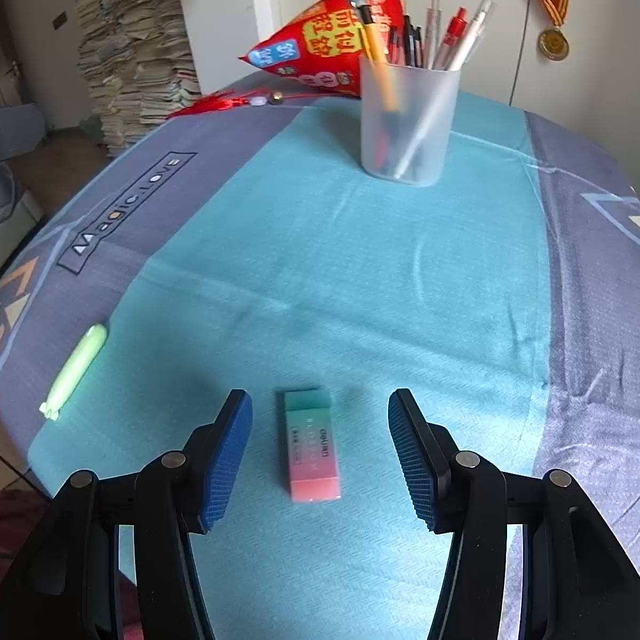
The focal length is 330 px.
Edge to edge, the teal-to-pink eraser at (314, 472) spans 0.019 metres.
The range from the camera to the teal-to-pink eraser at (314, 472) is 0.120 metres.
